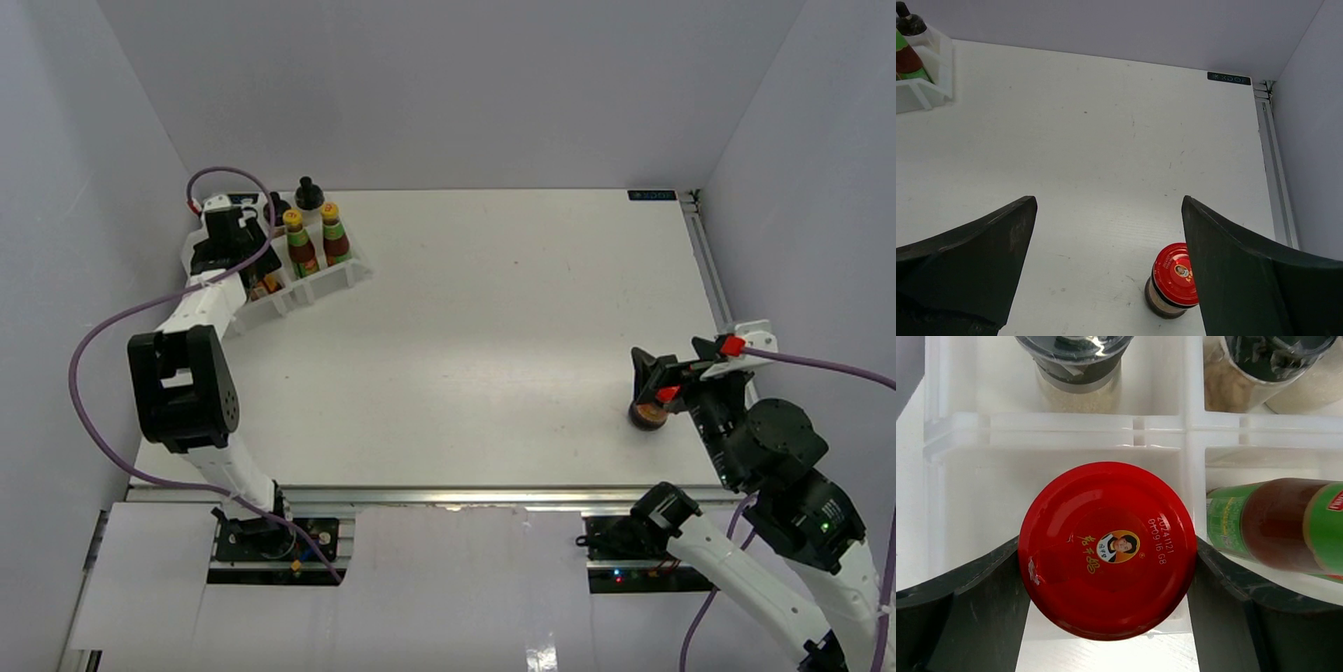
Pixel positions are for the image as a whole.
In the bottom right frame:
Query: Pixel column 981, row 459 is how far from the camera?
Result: Approx. 0.219 metres
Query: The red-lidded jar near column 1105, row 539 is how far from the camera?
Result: Approx. 0.116 metres
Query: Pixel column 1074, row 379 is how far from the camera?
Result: Approx. 0.161 metres
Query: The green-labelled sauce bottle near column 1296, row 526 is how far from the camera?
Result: Approx. 0.142 metres
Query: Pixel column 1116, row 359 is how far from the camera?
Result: Approx. 0.146 metres
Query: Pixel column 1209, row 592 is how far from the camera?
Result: Approx. 0.101 metres
